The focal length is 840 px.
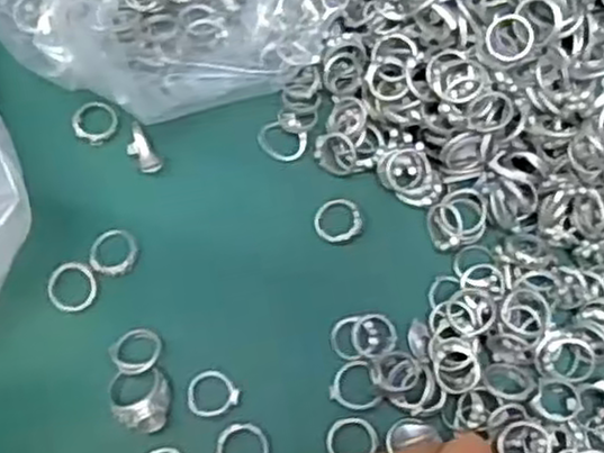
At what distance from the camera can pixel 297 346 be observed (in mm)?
377

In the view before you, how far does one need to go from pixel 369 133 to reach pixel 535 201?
0.084 m

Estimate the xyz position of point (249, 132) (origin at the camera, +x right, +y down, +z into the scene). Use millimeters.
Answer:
(-25, -46, 405)

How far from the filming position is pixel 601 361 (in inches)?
14.48

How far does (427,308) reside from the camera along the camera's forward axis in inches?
14.94

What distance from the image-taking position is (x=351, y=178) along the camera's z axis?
1.297 ft

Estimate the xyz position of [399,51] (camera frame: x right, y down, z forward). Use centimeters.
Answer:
(4.6, -8.1, 38.6)

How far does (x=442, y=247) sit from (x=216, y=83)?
0.127 m

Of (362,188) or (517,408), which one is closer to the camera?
(517,408)

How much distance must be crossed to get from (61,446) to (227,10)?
0.214m

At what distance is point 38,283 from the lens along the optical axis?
0.381 metres

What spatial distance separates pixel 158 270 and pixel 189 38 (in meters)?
0.115

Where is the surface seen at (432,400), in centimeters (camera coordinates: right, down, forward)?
(5.6, 7.5, 36.0)

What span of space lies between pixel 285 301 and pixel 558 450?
0.135 m

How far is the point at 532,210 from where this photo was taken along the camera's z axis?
1.251ft

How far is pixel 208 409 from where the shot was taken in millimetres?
369

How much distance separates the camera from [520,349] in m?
0.367

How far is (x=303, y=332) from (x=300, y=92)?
11.5cm

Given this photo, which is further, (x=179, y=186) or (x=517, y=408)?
(x=179, y=186)

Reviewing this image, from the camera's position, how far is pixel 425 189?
15.30 inches
